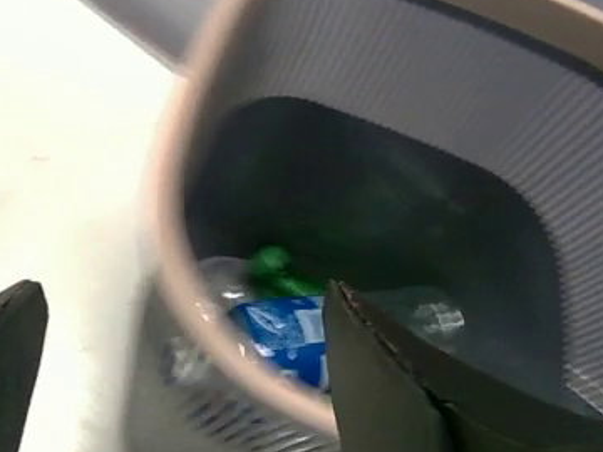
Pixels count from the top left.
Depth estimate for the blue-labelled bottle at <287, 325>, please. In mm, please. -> about 395 mm
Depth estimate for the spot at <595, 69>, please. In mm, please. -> about 358 mm
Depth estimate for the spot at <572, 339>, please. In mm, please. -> about 386 mm
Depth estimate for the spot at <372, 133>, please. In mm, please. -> about 423 mm
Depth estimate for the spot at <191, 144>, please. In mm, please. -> about 255 mm
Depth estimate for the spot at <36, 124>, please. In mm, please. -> about 559 mm
